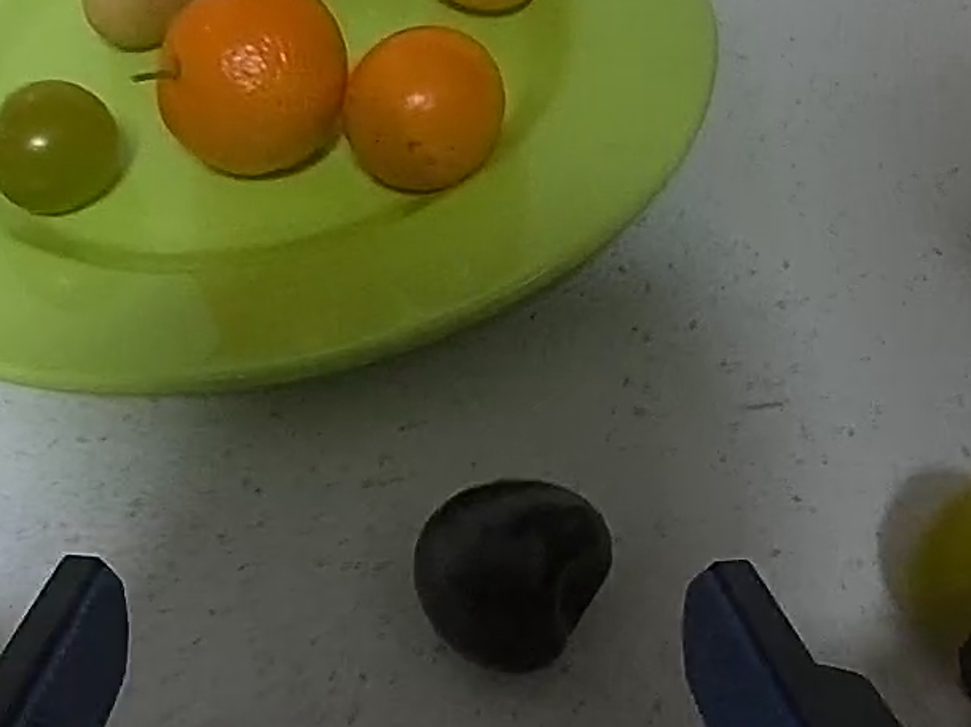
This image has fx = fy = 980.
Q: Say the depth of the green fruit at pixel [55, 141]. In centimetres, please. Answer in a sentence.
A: The camera sees the green fruit at pixel [55, 141] at a depth of 18.7 centimetres.
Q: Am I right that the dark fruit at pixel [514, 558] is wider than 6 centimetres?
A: No.
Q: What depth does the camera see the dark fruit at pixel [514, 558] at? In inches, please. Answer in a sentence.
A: From the viewpoint of this photo, the dark fruit at pixel [514, 558] is 5.0 inches away.
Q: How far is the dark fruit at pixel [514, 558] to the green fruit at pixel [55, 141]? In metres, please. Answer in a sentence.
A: In the real scene, the dark fruit at pixel [514, 558] and the green fruit at pixel [55, 141] are separated by 0.124 metres, point to point.
